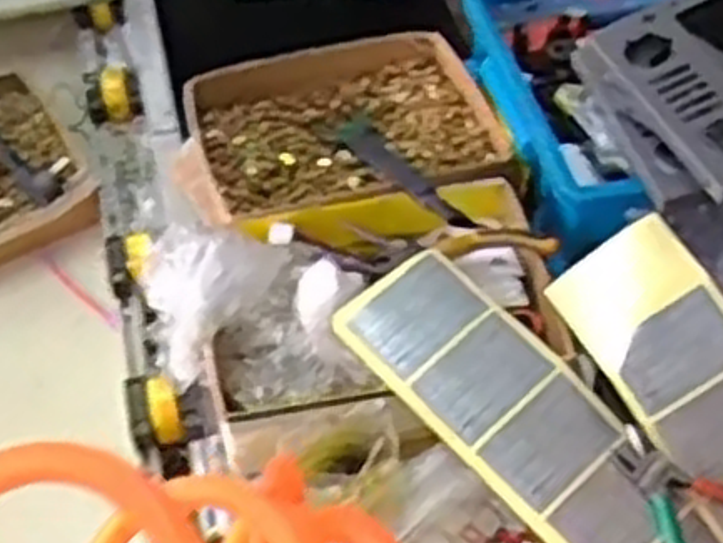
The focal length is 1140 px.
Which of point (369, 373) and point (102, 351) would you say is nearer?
point (369, 373)

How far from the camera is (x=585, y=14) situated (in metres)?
0.895

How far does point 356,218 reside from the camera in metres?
0.791

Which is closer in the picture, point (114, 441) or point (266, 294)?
point (266, 294)

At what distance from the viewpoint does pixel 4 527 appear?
80.3cm

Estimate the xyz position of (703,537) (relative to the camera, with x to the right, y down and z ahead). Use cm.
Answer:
(19.7, 15.3, 64.1)

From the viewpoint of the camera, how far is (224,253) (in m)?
0.715

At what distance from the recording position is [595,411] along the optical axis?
668 millimetres

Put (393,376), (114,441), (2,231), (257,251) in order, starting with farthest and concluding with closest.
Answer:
1. (2,231)
2. (114,441)
3. (257,251)
4. (393,376)

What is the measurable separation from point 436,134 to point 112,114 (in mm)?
310

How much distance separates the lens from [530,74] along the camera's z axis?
0.870 metres

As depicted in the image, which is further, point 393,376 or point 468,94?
point 468,94

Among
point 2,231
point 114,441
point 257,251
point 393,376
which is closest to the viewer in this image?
point 393,376

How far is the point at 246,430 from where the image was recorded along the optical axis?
26.47 inches

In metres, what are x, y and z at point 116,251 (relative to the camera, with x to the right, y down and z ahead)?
(-0.188, -0.015, 0.893)

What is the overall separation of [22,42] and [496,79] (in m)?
0.548

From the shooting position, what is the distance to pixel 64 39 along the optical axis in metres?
1.162

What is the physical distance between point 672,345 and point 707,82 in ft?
0.530

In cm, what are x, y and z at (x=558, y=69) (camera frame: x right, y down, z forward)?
(14.7, -15.0, 85.8)

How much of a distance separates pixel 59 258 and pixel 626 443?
0.516 meters

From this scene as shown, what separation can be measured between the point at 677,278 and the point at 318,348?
0.736 ft

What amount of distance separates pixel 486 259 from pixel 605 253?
0.079 metres

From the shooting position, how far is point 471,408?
661mm
